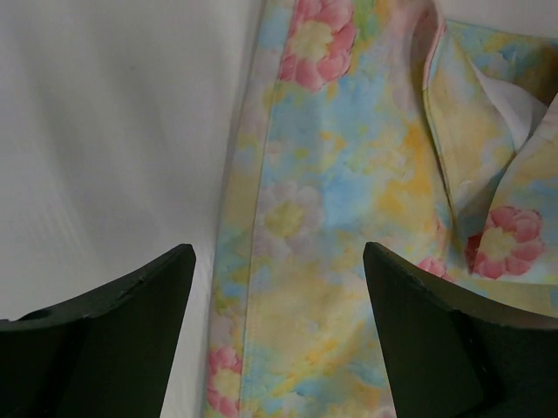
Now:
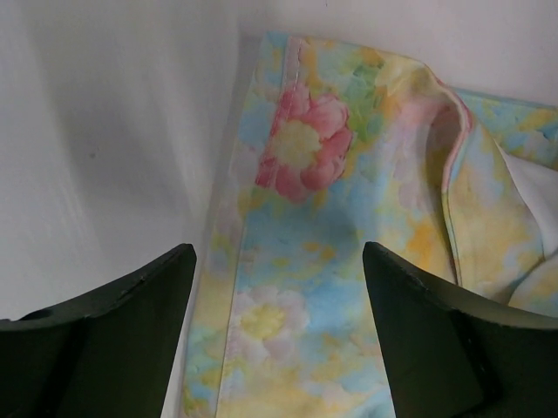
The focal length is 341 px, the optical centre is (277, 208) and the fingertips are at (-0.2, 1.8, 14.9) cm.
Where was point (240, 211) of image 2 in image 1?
[265, 105]
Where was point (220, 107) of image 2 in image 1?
[242, 21]
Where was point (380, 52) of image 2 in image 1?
out of view
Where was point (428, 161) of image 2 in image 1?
[413, 70]
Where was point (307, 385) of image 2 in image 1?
[327, 275]
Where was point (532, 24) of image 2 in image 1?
out of view
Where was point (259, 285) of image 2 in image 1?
[281, 179]
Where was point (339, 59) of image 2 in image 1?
out of view
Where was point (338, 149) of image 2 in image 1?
[346, 43]
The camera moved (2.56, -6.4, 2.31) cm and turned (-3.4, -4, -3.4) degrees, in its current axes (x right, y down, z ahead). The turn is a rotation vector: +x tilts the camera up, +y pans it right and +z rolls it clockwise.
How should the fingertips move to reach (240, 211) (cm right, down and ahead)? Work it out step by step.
Match in image 1: (265, 105)
Lens distortion: small
With the camera's turn undone = (265, 105) rotated by (3.4, 4, 3.4) degrees = (296, 83)
Disparity in y = 83 - 211 = -128 px
Pixels from centre = 83 - 208 = -125 px
Depth = (focal length * move down - pixels from centre * move ahead) / disparity = (341 * (-6.4) - (-125) * 2.31) / (-128) = (-2182.4 - (-288.75)) / (-128) = -1893.65 / (-128) = 14.8 cm
Right of the camera = (x - centre x) * depth / focal length = (240 - 277) * 14.8 / 341 = -1.6 cm
Down from the camera = (y - centre y) * depth / focal length = (211 - 208) * 14.8 / 341 = 0.1 cm
Offset = (right, down, depth) - fingertips = (-1.6, 0.1, 14.8) - (-0.2, 1.8, 14.9) = (-1.4, -1.7, -0.1) cm
Is that point where the fingertips would close? maybe
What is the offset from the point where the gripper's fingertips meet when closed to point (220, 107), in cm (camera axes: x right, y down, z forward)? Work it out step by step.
Match in image 1: (242, 21)
Lens distortion: small
With the camera's turn undone = (242, 21) rotated by (3.4, 4, 3.4) degrees = (277, -7)
Disparity in y = -7 - 107 = -114 px
Pixels from centre = -7 - 208 = -215 px
Depth = (focal length * move down - pixels from centre * move ahead) / disparity = (341 * (-6.4) - (-215) * 2.31) / (-114) = (-2182.4 - (-496.65)) / (-114) = -1685.75 / (-114) = 14.8 cm
Right of the camera = (x - centre x) * depth / focal length = (220 - 277) * 14.8 / 341 = -2.5 cm
Down from the camera = (y - centre y) * depth / focal length = (107 - 208) * 14.8 / 341 = -4.4 cm
Offset = (right, down, depth) - fingertips = (-2.5, -4.4, 14.8) - (-0.2, 1.8, 14.9) = (-2.3, -6.2, -0.1) cm
Is that point where the fingertips would close? no
